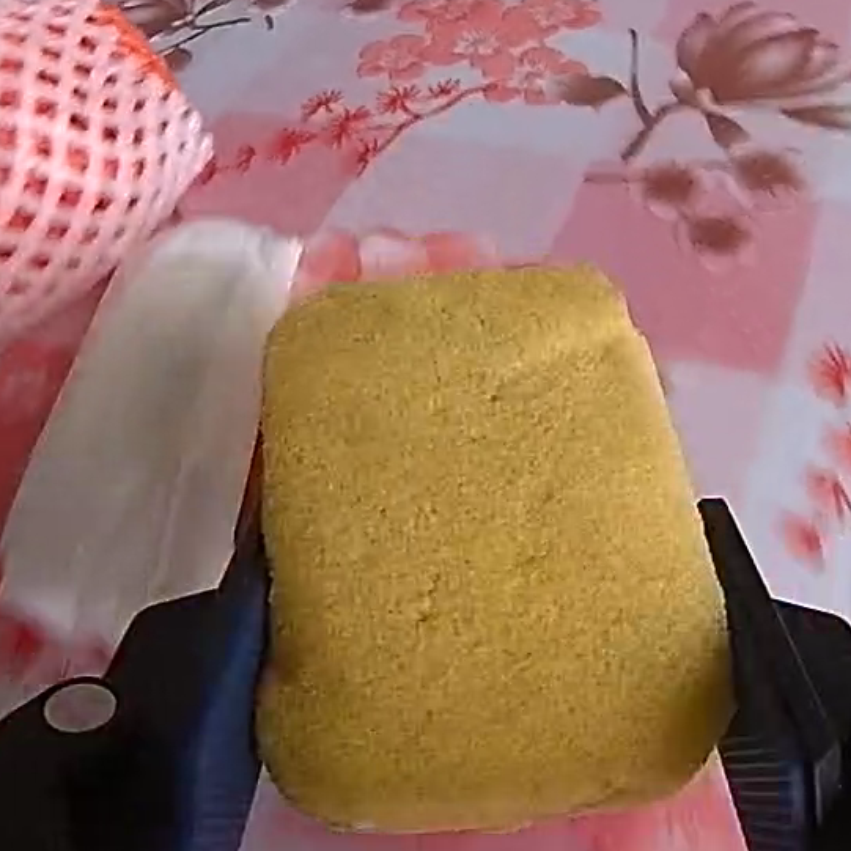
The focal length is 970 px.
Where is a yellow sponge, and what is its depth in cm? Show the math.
Location: (478, 541)
Edges: (268, 560), (703, 540)
Size in the image = √((703 - 268)² + (560 - 540)²) = 435 px
Actual size ≈ 4.8 cm
Depth = focal length · actual size / size in the image = 970 · 4.8 / 435 = 10.7 cm
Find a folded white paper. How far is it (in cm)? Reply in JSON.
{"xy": [148, 431], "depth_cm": 16.6}
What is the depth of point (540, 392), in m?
0.114
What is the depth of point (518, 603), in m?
0.098
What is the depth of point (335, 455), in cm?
10.8
